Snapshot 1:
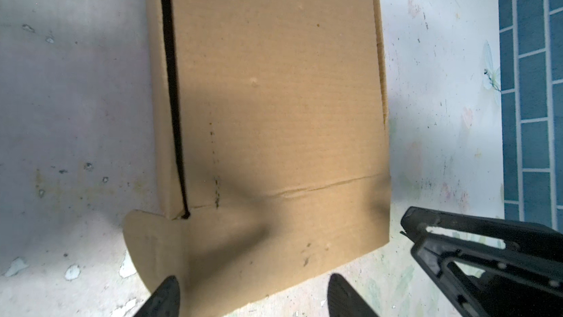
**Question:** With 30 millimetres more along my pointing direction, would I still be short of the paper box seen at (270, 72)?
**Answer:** yes

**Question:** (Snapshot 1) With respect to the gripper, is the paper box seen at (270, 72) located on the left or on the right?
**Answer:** right

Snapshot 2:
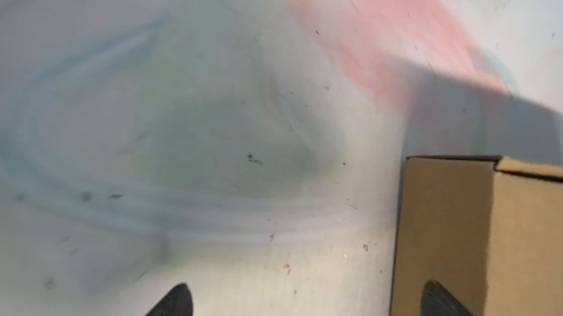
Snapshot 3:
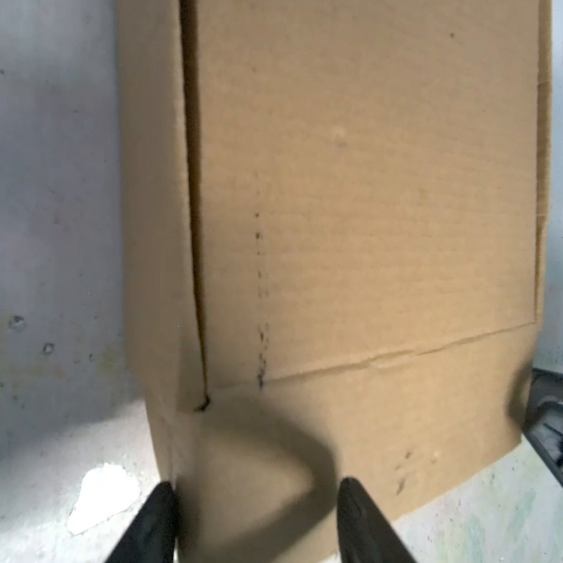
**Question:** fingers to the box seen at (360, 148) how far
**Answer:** roughly 87 millimetres

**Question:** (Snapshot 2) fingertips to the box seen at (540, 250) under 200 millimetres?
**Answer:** yes

